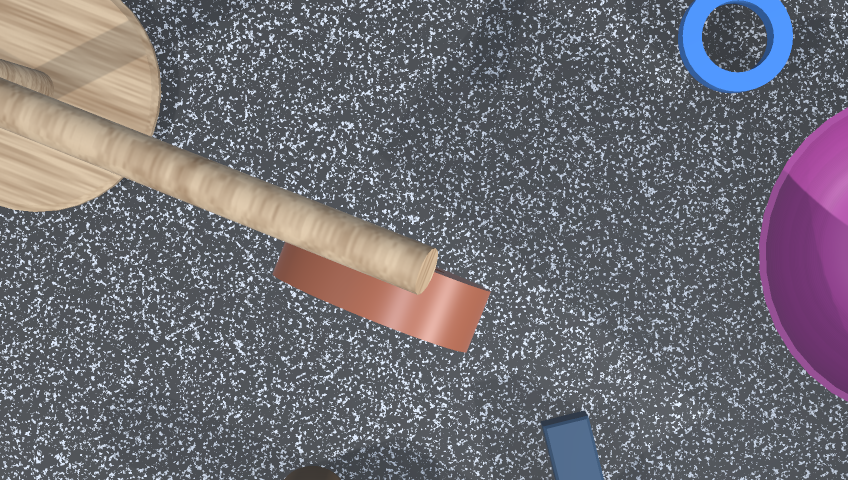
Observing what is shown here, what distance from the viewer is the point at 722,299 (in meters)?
1.008

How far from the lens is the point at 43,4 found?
991 mm

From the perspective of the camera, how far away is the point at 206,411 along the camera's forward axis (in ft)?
3.312

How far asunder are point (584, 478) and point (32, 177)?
280 millimetres

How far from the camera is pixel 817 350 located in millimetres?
986

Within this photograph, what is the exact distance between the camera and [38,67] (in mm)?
992

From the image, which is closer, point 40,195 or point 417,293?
point 417,293

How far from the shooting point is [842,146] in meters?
0.989

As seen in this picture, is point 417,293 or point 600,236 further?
point 600,236

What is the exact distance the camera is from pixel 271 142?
3.303ft

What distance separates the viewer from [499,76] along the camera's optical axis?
3.301ft

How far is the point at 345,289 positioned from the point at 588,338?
0.401 m

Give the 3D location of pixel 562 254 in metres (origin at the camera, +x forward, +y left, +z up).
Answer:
(1.008, -0.063, -0.007)

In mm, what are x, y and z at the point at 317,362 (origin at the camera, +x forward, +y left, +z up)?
(1009, 48, -56)

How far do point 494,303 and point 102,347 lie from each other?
17.9cm

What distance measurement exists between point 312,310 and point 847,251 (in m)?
0.243

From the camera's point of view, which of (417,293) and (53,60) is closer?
(417,293)

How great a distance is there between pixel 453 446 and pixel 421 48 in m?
0.181

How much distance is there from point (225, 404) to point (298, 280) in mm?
389

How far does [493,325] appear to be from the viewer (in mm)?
1009

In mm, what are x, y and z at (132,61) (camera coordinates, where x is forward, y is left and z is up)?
(992, 130, 80)
